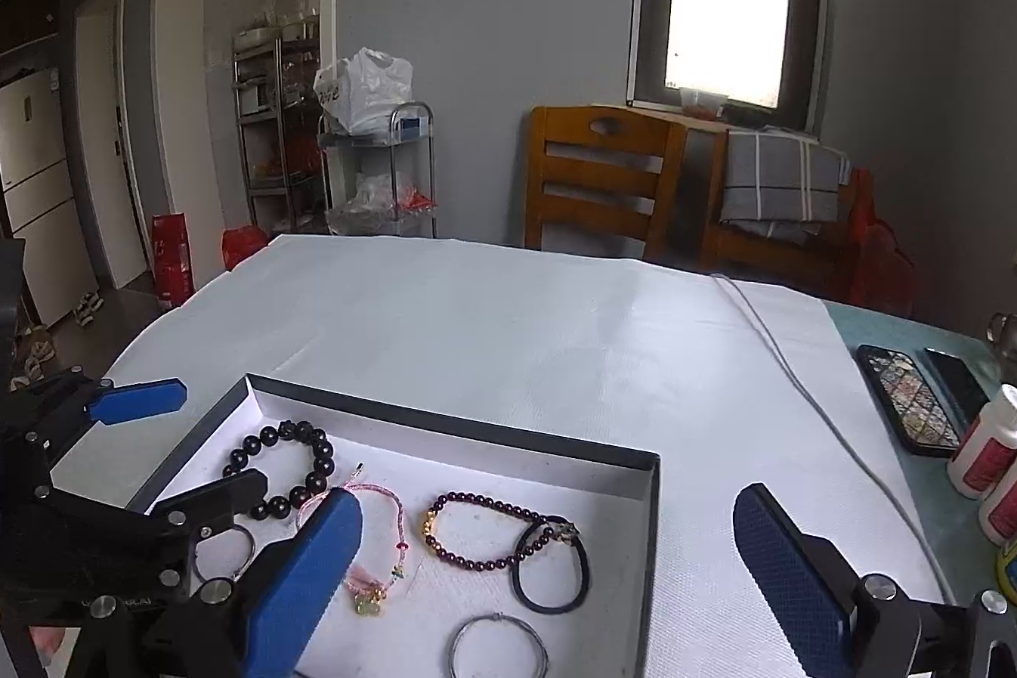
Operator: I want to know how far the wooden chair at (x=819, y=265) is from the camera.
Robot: roughly 0.979 m
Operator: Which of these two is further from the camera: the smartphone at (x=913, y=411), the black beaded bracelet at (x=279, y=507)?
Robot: the smartphone
